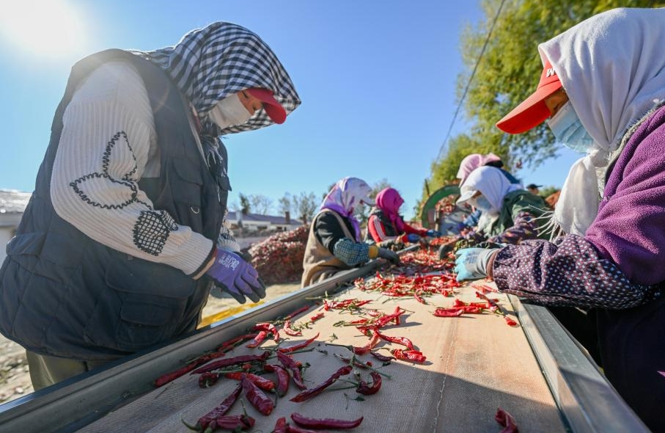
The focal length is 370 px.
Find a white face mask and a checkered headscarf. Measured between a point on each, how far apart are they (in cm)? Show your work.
White face mask: at (229, 112), depth: about 93.2 cm
Checkered headscarf: at (224, 70), depth: about 85.7 cm
Offset in the image plane: about 7.6 cm
Depth offset = 93.2 - 85.7 = 7.5 cm
Total distance = sqrt(offset in the image plane^2 + depth offset^2) = sqrt(7.6^2 + 7.5^2) = 10.7 cm
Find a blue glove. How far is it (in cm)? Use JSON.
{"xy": [236, 277], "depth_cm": 85.5}
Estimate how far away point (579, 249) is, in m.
0.63
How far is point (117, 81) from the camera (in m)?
0.68
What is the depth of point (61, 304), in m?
0.66
